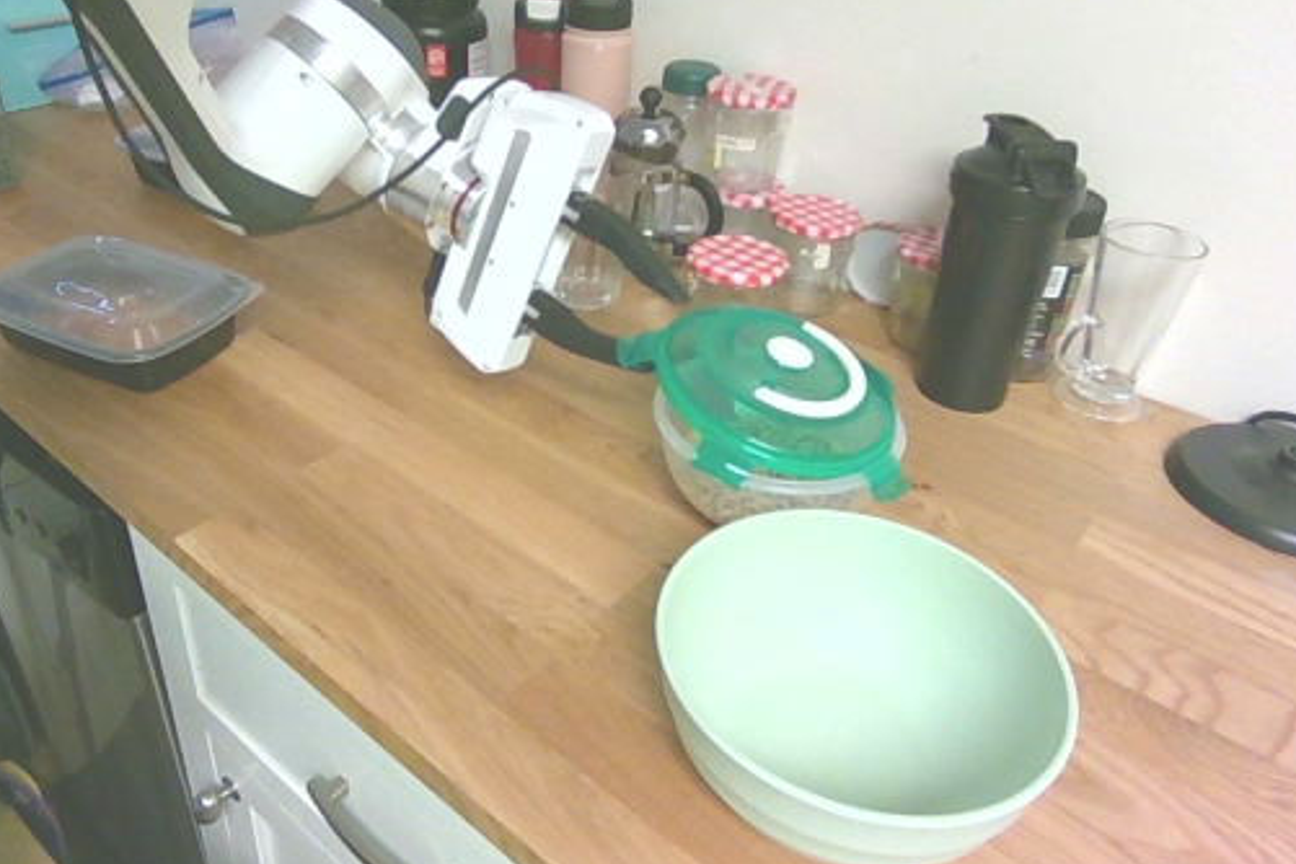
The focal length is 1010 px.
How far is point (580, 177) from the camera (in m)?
0.676
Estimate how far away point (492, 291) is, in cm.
70.6
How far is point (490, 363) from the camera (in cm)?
72.2
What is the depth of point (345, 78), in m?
0.647
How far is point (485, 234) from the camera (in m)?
0.704
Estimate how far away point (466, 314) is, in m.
0.726
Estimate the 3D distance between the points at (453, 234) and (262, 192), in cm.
13.5
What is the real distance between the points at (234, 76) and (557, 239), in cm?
23.7
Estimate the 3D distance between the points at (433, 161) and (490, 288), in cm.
9.5
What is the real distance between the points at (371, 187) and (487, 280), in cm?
11.4
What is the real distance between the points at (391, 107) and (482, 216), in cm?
9.5
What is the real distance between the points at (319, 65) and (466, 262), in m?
0.167
